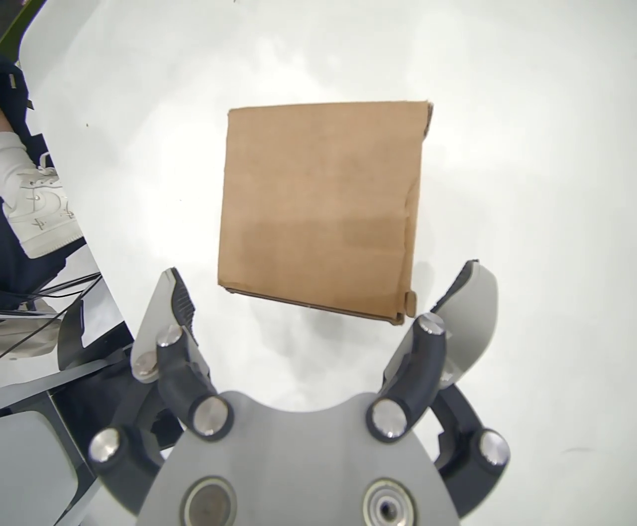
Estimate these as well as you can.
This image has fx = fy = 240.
From the camera's viewpoint, the farther of point (147, 22) and point (268, 209) is point (147, 22).
The z-distance from the camera to the carton @ (319, 208) is nine centimetres.
Point (230, 385) has a depth from the camera of twenty-one centimetres.
Point (130, 24) sits twenty centimetres from the camera.
Point (469, 432) has a depth from the camera of seven centimetres.
